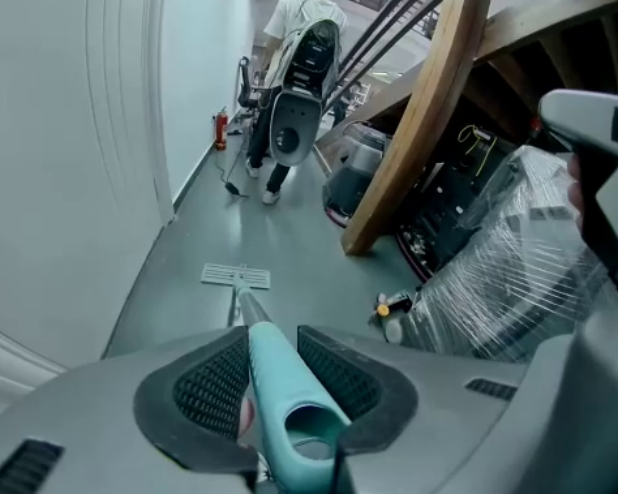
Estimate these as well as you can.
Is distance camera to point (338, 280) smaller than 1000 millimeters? nope
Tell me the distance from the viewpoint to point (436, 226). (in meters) Its depth is about 1.57 meters.
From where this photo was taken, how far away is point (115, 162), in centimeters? Depth: 52 centimeters.
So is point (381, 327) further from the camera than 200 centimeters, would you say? nope
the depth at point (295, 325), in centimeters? Estimated at 106 centimeters.
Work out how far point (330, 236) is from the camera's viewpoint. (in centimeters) I'd estimate 170 centimeters.
